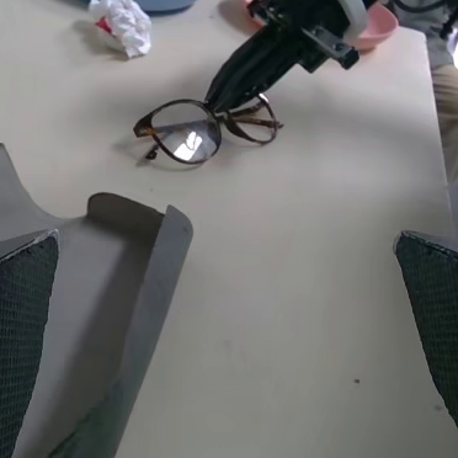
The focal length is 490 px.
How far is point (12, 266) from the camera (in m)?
0.080
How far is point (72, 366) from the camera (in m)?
0.203
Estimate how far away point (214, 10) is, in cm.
56.3
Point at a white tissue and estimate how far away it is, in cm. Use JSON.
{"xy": [126, 32], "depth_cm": 42.1}
